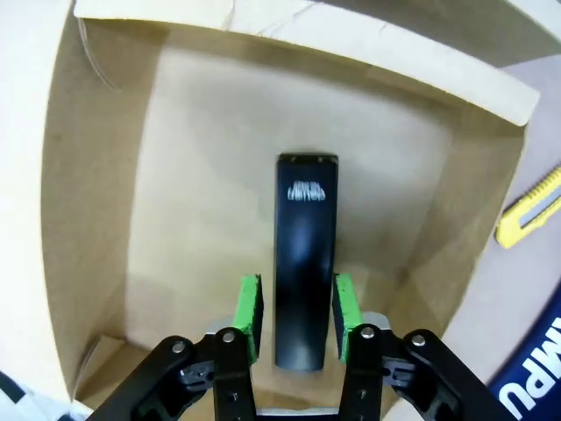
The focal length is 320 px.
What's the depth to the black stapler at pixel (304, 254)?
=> 14.9 cm
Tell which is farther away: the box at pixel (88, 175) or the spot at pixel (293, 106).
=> the spot at pixel (293, 106)
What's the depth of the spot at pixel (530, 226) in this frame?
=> 16.3 cm
